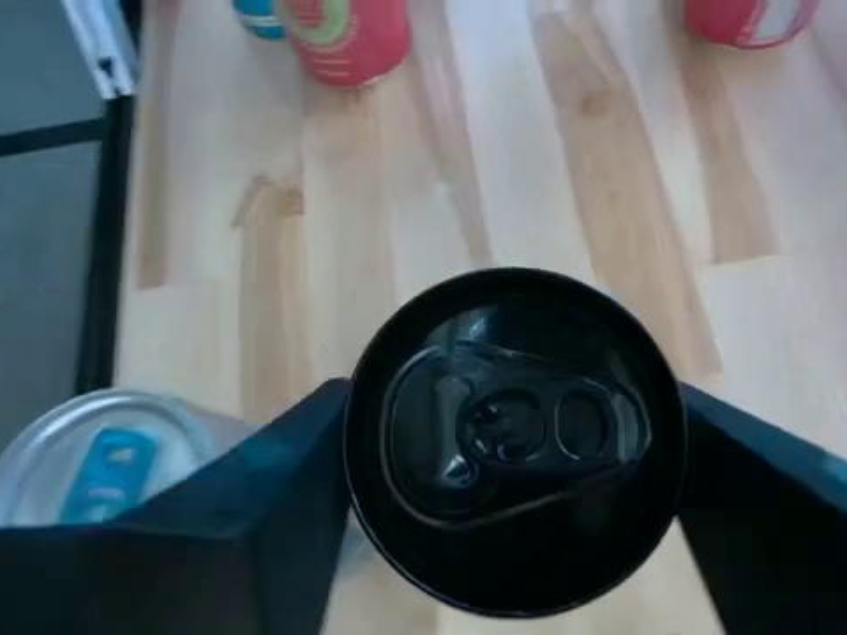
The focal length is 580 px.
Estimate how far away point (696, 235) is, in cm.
26.7
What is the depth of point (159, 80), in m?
0.340
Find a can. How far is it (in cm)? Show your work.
Location: (350, 34)
Endpoints: (293, 43), (410, 43)
Span in pixels = 410 - 293 = 117 px
Real span ≈ 6.1 cm
Depth = focal length × real span / span in pixels = 580 × 6.1 / 117 = 30.2 cm
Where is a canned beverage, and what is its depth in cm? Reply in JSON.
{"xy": [122, 441], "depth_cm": 12.2}
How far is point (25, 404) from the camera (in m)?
0.274
